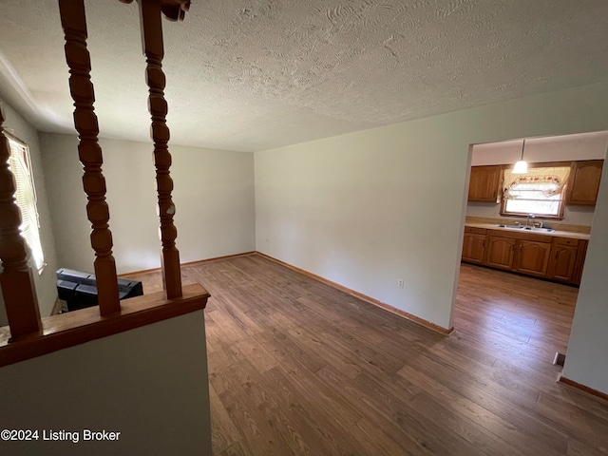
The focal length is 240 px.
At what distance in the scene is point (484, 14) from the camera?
1.08 meters

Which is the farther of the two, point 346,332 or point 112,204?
point 112,204

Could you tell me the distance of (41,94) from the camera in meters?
2.03

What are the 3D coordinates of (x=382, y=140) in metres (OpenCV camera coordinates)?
(0.97, -1.09, 3.02)

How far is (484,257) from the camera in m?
4.77

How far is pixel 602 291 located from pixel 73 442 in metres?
3.14

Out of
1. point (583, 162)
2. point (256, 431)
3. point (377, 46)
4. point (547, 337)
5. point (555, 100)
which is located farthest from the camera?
point (583, 162)

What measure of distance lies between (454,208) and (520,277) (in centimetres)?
310

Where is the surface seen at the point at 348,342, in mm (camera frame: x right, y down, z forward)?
(453, 1173, 2502)

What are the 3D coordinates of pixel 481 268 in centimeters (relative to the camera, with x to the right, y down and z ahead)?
(350, 80, 482)

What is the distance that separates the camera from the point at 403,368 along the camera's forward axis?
7.06 ft

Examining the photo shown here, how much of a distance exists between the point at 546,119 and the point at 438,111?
2.67ft

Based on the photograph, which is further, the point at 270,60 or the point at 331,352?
the point at 331,352

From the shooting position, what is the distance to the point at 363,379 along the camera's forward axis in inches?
79.7

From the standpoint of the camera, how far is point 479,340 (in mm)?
2545

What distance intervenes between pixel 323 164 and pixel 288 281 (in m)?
2.01

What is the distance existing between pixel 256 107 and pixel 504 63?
1.88 meters

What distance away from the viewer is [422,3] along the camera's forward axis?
1.02 meters

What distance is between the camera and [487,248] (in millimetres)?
4723

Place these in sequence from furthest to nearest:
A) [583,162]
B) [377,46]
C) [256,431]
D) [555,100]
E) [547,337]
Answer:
[583,162] → [547,337] → [555,100] → [256,431] → [377,46]

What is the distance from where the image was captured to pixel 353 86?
1842mm

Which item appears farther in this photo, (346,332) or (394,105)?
(346,332)

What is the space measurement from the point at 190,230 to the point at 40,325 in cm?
431
